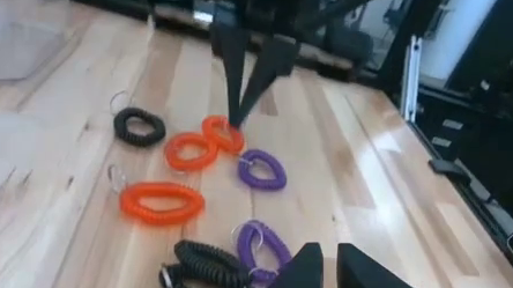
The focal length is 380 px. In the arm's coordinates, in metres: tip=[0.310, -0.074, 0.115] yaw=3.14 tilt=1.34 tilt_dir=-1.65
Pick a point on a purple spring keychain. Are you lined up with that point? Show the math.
Purple spring keychain: at (275, 183)
Going straight down, the gripper lands: below the image
Offset right in the image ~ 0.001 m
Offset up in the image ~ 0.212 m
Image right, in the arm's axes = (cos(yaw), sin(yaw)) = (cos(3.14), sin(3.14)) = (-1.000, 0.002)
Image up, in the arm's axes = (-sin(yaw), cos(yaw)) = (-0.002, -1.000)
Move = offset right * image right + offset up * image up = 0.001 * (-1.000, 0.002) + 0.212 * (-0.002, -1.000) = (-0.001, -0.212) m
Target = tip + move = (0.310, -0.074) + (-0.001, -0.212) = (0.309, -0.286) m
Length of the move = sqrt((-0.001)**2 + (-0.212)**2) = 0.212 m
Lined up (within 0.02 m)? 0.212 >= 0.02, so no
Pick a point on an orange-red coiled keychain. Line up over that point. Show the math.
Orange-red coiled keychain: at (147, 189)
Going straight down, the gripper lands: below the image
Offset right in the image ~ -0.097 m
Offset up in the image ~ 0.158 m
Image right, in the arm's axes = (cos(yaw), sin(yaw)) = (cos(3.14), sin(3.14)) = (-1.000, 0.002)
Image up, in the arm's axes = (-sin(yaw), cos(yaw)) = (-0.002, -1.000)
Move = offset right * image right + offset up * image up = -0.097 * (-1.000, 0.002) + 0.158 * (-0.002, -1.000) = (0.097, -0.158) m
Target = tip + move = (0.310, -0.074) + (0.097, -0.158) = (0.407, -0.232) m
Length of the move = sqrt(0.097**2 + (-0.158)**2) = 0.185 m
Already lined up (within 0.02 m)? 0.185 >= 0.02, so no
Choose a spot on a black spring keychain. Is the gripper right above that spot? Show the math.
Black spring keychain: at (210, 266)
Going straight down, the gripper lands: below the image
Offset right in the image ~ -0.036 m
Offset up in the image ~ 0.093 m
Image right, in the arm's axes = (cos(yaw), sin(yaw)) = (cos(3.14), sin(3.14)) = (-1.000, 0.002)
Image up, in the arm's axes = (-sin(yaw), cos(yaw)) = (-0.002, -1.000)
Move = offset right * image right + offset up * image up = -0.036 * (-1.000, 0.002) + 0.093 * (-0.002, -1.000) = (0.036, -0.093) m
Target = tip + move = (0.310, -0.074) + (0.036, -0.093) = (0.346, -0.167) m
Length of the move = sqrt(0.036**2 + (-0.093)**2) = 0.100 m
Lined up (within 0.02 m)? 0.100 >= 0.02, so no
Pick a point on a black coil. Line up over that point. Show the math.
Black coil: at (139, 140)
Going straight down, the gripper lands: below the image
Offset right in the image ~ -0.124 m
Offset up in the image ~ 0.220 m
Image right, in the arm's axes = (cos(yaw), sin(yaw)) = (cos(3.14), sin(3.14)) = (-1.000, 0.002)
Image up, in the arm's axes = (-sin(yaw), cos(yaw)) = (-0.002, -1.000)
Move = offset right * image right + offset up * image up = -0.124 * (-1.000, 0.002) + 0.220 * (-0.002, -1.000) = (0.124, -0.220) m
Target = tip + move = (0.310, -0.074) + (0.124, -0.220) = (0.434, -0.294) m
Length of the move = sqrt(0.124**2 + (-0.220)**2) = 0.253 m
Already lined up (within 0.02 m)? 0.253 >= 0.02, so no
